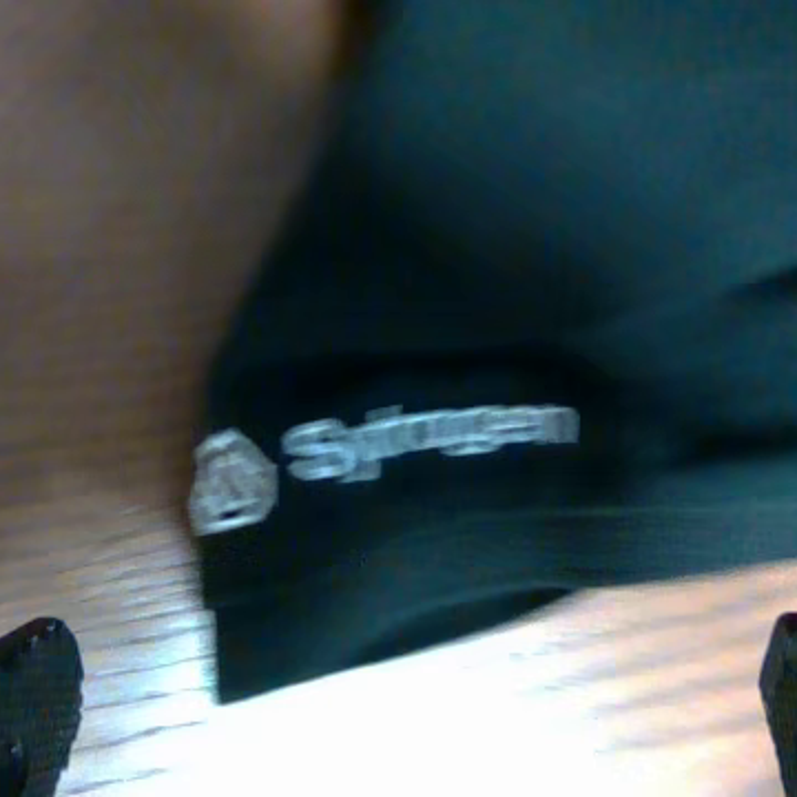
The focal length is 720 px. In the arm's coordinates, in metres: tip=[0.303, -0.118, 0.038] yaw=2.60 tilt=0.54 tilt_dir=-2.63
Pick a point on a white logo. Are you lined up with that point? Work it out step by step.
White logo: pixel (233, 490)
Spot straight below the gripper: (350, 593)
Gap right in the image ≈ -0.020 m
Gap up in the image ≈ 0.018 m
Image right, in the arm's axes = (cos(yaw), sin(yaw)) = (cos(2.60), sin(2.60)) = (-0.857, 0.516)
Image up, in the arm's axes = (-sin(yaw), cos(yaw)) = (-0.516, -0.857)
Move = gap right * image right + gap up * image up = -0.020 * (-0.857, 0.516) + 0.018 * (-0.516, -0.857) = (0.008, -0.026) m
Target = tip + move = (0.303, -0.118) + (0.008, -0.026) = (0.311, -0.144) m
Distance to move = sqrt(0.008^2 + (-0.026)^2) = 0.027 m
Lined up (within 0.02 m)? 0.027 >= 0.02, so no
